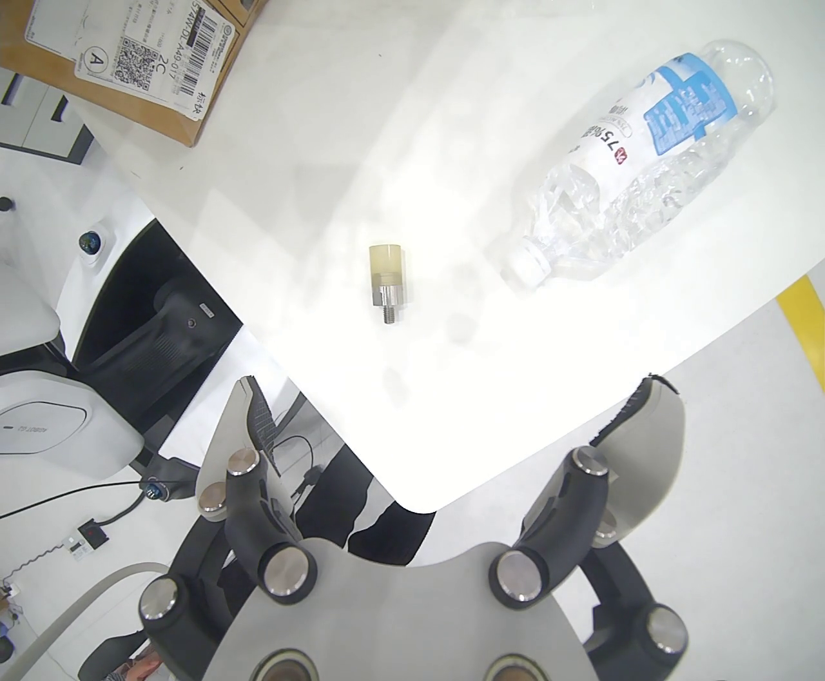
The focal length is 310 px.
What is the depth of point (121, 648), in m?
0.475
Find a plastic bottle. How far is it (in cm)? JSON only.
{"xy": [662, 142], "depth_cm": 16.8}
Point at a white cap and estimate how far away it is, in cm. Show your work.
Location: (525, 261)
Opposite edges: (508, 249), (545, 278)
Size in pixels = sqrt((545 - 508)^2 + (278 - 249)^2) = 47 px
True size ≈ 3.2 cm
Depth = focal length * true size / size in pixels = 310 * 3.2 / 47 = 21.1 cm
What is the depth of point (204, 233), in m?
0.289
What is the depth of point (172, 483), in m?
0.681
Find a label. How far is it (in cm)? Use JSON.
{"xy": [668, 112], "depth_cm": 16.0}
